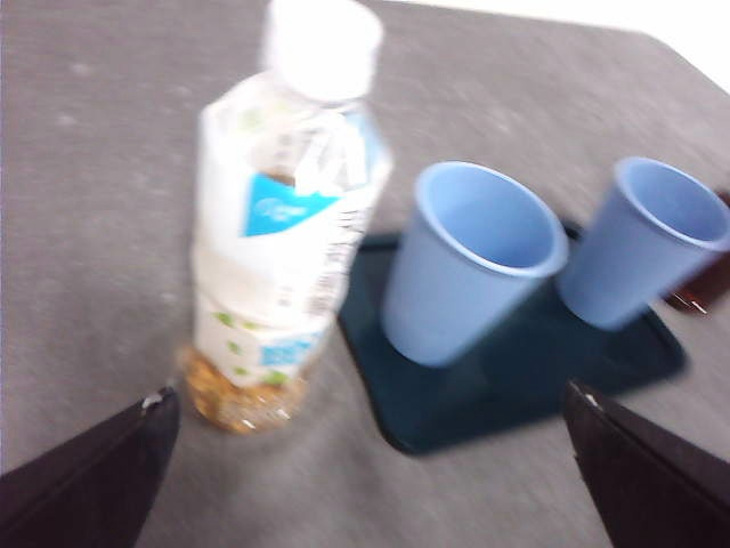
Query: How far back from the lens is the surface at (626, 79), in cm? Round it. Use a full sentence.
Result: From the viewpoint of this photo, the surface at (626, 79) is 80 centimetres away.
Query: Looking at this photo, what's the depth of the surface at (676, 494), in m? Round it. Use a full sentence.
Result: Looking through the camera, the surface at (676, 494) is about 0.08 metres away.
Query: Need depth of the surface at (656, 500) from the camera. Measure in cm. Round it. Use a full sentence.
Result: The depth of the surface at (656, 500) is 9 centimetres.
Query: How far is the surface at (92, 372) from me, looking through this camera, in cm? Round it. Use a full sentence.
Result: Seen from the camera, the surface at (92, 372) lies at a depth of 28 centimetres.
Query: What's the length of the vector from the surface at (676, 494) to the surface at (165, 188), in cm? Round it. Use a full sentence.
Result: The estimated distance from the surface at (165, 188) to the surface at (676, 494) is 37 centimetres.
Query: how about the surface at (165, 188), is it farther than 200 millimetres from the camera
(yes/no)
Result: yes
